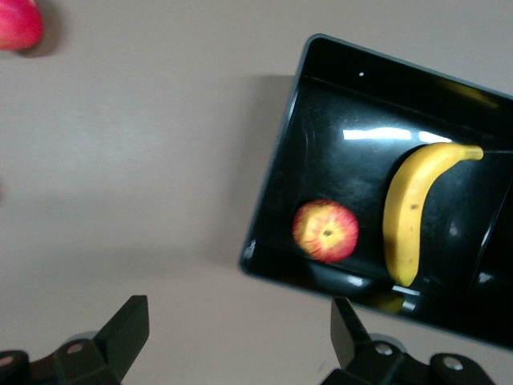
The box at (276,184) is positioned to the gripper's right.
The box at (276,184) sits 40.0 cm from the camera.
In the eye-in-hand camera, the up/down gap between the gripper's aim and the box at (276,184) is 5.5 cm up.
